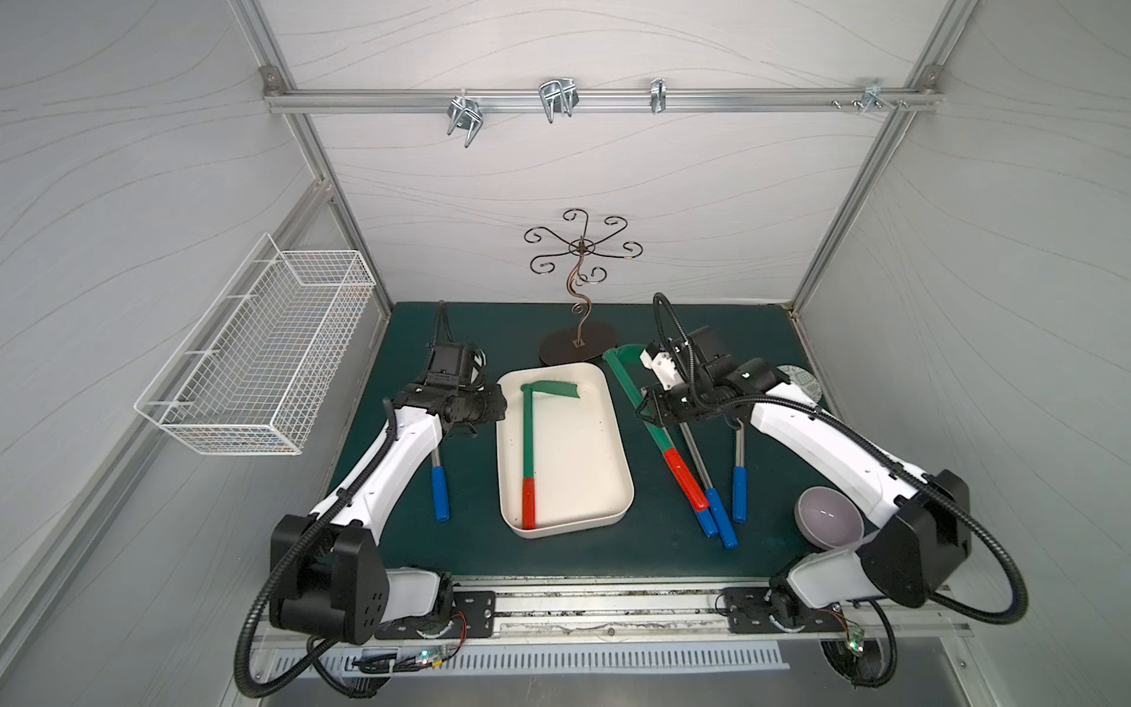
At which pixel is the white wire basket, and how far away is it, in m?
(294, 316), 0.777 m
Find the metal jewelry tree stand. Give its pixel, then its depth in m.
(580, 245), 0.909 m
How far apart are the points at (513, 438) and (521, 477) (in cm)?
9.6
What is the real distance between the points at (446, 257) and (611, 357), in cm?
55.8
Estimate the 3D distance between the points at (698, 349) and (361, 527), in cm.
47.3
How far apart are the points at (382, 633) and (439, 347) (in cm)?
50.2
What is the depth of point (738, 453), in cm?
93.0
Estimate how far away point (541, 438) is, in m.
0.97
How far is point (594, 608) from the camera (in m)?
0.77
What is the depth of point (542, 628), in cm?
74.2
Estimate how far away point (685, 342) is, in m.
0.63
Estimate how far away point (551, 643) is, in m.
0.73
